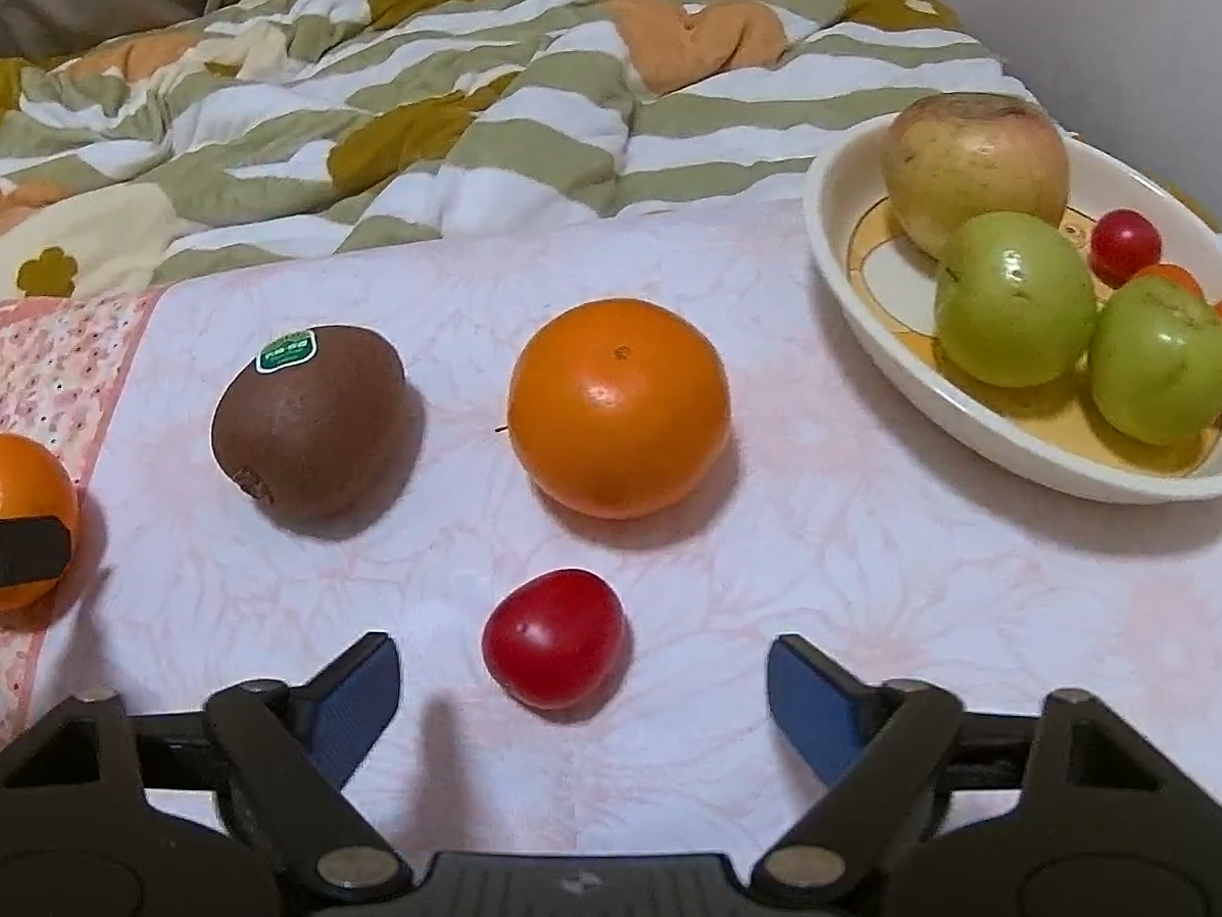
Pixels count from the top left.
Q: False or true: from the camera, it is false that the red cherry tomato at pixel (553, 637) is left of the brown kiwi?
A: True
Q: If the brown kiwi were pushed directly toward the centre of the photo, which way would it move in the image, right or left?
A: Right
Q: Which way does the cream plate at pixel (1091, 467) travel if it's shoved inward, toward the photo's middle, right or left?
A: Left
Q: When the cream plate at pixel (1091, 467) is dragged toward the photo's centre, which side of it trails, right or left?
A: Right
